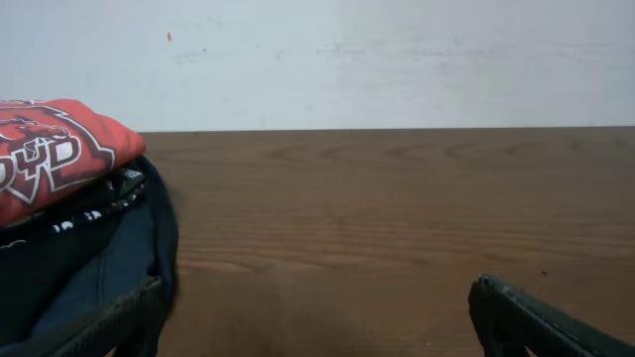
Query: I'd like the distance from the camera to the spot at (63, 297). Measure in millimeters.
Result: 230 millimeters
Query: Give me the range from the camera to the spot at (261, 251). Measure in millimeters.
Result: 340 millimeters
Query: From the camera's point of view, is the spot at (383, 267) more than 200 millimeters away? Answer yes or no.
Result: Yes
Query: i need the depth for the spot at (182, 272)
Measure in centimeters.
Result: 31.4 centimeters
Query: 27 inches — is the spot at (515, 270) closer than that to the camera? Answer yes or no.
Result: Yes
